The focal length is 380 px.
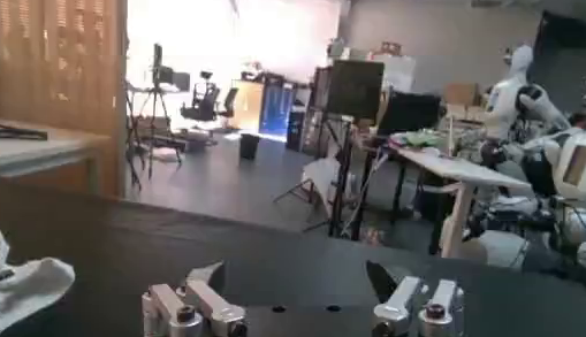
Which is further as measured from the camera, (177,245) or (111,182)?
(111,182)

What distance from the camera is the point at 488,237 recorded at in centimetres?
260.4

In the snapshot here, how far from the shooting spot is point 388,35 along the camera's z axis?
6.812 meters

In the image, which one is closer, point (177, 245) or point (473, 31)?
point (177, 245)

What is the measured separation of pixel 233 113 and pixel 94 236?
21.750 ft

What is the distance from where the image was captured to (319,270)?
517 millimetres

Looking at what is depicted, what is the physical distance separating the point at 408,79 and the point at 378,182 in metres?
3.038

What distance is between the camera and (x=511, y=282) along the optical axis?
577 millimetres

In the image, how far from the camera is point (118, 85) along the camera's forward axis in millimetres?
1085

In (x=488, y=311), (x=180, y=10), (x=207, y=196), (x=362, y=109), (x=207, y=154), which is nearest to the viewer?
(x=488, y=311)

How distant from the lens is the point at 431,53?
683.2cm

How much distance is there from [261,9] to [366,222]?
4.868m

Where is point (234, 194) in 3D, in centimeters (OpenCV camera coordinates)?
(-55.7, 25.1, 357.5)

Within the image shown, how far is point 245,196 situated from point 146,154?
4.868 ft

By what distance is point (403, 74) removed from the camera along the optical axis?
6773 millimetres

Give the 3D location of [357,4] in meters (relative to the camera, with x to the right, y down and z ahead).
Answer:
(1.115, -2.857, 6.744)

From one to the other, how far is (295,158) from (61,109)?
15.422 ft

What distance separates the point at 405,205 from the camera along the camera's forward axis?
4012 millimetres

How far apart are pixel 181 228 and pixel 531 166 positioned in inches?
95.56

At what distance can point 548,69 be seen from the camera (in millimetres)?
6995

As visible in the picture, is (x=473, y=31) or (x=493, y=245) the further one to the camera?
(x=473, y=31)

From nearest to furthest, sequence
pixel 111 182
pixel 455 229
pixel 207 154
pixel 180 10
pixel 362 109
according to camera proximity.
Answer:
pixel 111 182 < pixel 455 229 < pixel 362 109 < pixel 207 154 < pixel 180 10

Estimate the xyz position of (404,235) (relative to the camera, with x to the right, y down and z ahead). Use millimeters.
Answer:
(913, 549, 3133)
